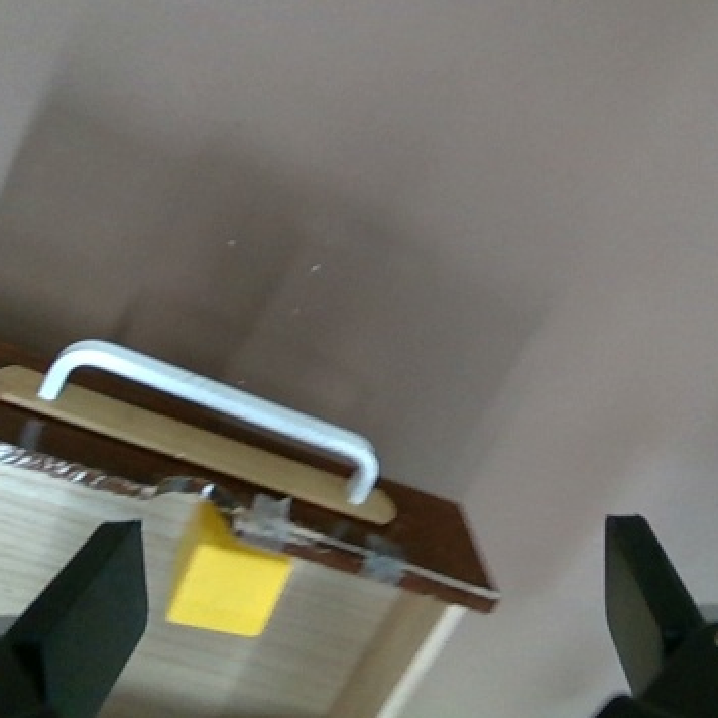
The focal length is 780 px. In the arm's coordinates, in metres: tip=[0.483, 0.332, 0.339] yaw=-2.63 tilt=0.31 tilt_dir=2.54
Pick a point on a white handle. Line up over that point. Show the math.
White handle: at (103, 355)
Spot straight below the gripper: (324, 136)
Offset right in the image ≈ -0.107 m
Offset up in the image ≈ -0.057 m
Image right, in the arm's axes = (cos(yaw), sin(yaw)) = (cos(-2.63), sin(-2.63)) = (-0.872, -0.490)
Image up, in the arm's axes = (-sin(yaw), cos(yaw)) = (0.490, -0.872)
Move = offset right · image right + offset up · image up = -0.107 · (-0.872, -0.490) + (-0.057) · (0.490, -0.872) = (0.065, 0.102) m
New position = tip + move = (0.483, 0.332) + (0.065, 0.102) = (0.548, 0.434) m
Distance to move = √(0.065² + 0.102²) = 0.121 m
Already lined up (within 0.02 m)? 0.121 ≥ 0.02, so no
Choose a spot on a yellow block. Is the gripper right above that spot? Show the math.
Yellow block: at (228, 583)
Spot straight below the gripper: (324, 136)
Offset right in the image ≈ -0.063 m
Offset up in the image ≈ -0.176 m
Image right, in the arm's axes = (cos(yaw), sin(yaw)) = (cos(-2.63), sin(-2.63)) = (-0.872, -0.490)
Image up, in the arm's axes = (-sin(yaw), cos(yaw)) = (0.490, -0.872)
Move = offset right · image right + offset up · image up = -0.063 · (-0.872, -0.490) + (-0.176) · (0.490, -0.872) = (-0.031, 0.184) m
New position = tip + move = (0.483, 0.332) + (-0.031, 0.184) = (0.452, 0.516) m
Distance to move = √((-0.031)² + 0.184²) = 0.187 m
Lined up (within 0.02 m)? 0.187 ≥ 0.02, so no
